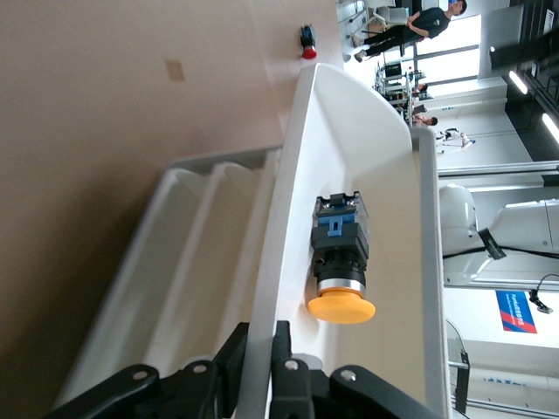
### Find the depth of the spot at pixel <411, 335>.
roughly 24.1 cm

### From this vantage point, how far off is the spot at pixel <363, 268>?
roughly 21.2 cm

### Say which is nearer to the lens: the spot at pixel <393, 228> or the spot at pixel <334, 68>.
the spot at pixel <334, 68>

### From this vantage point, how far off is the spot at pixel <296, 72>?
roughly 82.7 cm

